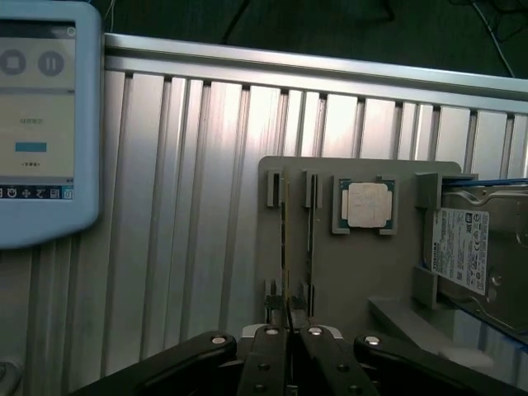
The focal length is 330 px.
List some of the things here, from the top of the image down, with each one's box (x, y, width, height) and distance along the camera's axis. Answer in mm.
light blue tablet: [0, 0, 103, 248], 298 mm
gray plastic tray: [257, 157, 203, 182], 330 mm

